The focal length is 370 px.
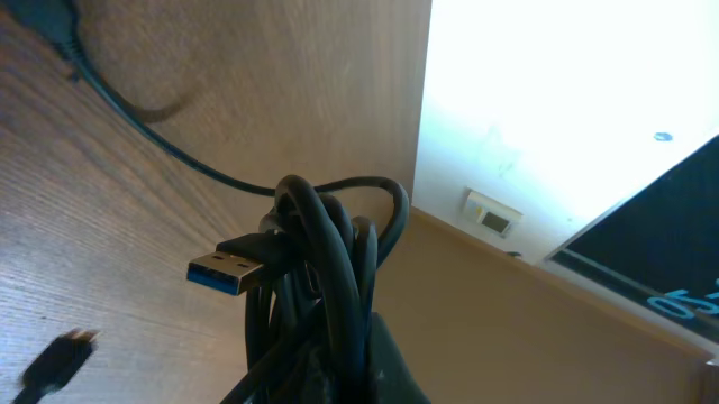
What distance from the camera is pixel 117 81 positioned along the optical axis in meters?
0.18

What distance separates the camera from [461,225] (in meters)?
0.99

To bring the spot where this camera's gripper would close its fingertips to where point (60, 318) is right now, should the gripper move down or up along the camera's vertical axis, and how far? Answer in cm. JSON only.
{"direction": "down", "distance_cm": 3.6}

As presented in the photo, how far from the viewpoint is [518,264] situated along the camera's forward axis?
97.8cm

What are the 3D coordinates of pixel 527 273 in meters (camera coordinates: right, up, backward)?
(0.444, -0.187, -0.964)

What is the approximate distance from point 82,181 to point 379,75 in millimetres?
342

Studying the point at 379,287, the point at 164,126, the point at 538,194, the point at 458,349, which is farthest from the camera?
the point at 379,287

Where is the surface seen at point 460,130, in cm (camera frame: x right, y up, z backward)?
(18.4, 13.3, -67.4)

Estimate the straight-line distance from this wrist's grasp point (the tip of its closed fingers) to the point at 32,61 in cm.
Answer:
17.2

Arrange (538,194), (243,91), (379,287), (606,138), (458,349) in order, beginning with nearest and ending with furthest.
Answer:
(243,91) < (606,138) < (538,194) < (458,349) < (379,287)

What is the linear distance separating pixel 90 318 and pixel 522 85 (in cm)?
55.1

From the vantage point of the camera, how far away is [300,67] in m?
0.31

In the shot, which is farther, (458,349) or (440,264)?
(440,264)

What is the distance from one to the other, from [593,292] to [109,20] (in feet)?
3.58

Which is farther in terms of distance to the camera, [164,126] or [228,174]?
[228,174]

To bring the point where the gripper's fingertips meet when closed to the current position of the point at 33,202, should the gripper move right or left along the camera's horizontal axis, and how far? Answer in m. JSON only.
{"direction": "left", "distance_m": 0.158}

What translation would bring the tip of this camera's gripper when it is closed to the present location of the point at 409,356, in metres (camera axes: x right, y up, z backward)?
(0.122, -0.343, -0.797)

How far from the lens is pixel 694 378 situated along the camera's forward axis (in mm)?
820

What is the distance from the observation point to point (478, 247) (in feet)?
3.30

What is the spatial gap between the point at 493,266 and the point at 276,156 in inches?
31.57

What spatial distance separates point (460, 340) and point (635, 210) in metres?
0.48

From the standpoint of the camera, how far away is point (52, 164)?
0.17 meters

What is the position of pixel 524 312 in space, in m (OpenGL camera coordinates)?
(0.415, -0.278, -0.919)

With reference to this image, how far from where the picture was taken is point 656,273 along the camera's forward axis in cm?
76.1

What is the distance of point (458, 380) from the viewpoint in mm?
859

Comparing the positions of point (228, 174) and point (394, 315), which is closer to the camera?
point (228, 174)

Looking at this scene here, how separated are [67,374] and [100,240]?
0.11m
